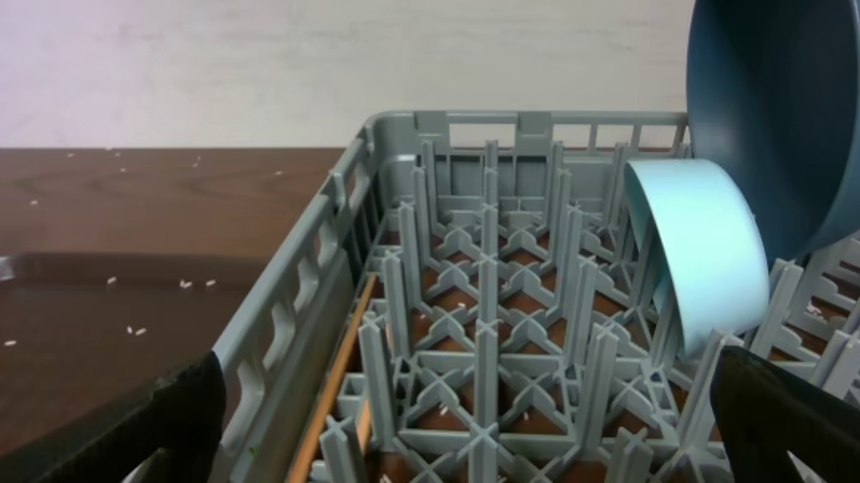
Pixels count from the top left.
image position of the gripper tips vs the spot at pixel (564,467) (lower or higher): Higher.
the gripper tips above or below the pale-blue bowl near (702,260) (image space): Below.
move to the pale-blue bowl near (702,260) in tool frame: Right: 11.0 cm, down: 4.2 cm, forward: 12.5 cm.
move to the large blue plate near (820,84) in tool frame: Right: 21.1 cm, up: 2.3 cm, forward: 22.3 cm.
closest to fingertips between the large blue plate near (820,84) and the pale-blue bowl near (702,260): The pale-blue bowl.
